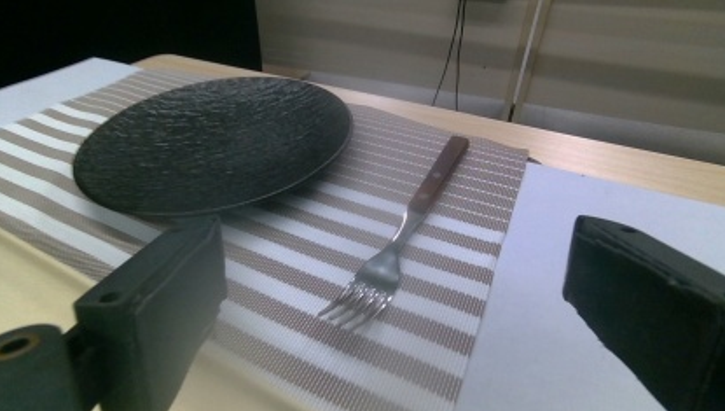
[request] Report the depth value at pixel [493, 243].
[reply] Somewhere near 228 mm.
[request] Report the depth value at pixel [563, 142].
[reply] Somewhere near 358 mm.
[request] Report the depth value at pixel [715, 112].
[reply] Somewhere near 1132 mm.
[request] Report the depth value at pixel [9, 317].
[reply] Somewhere near 187 mm.
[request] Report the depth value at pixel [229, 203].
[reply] Somewhere near 225 mm.
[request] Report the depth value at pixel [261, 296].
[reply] Somewhere near 200 mm.
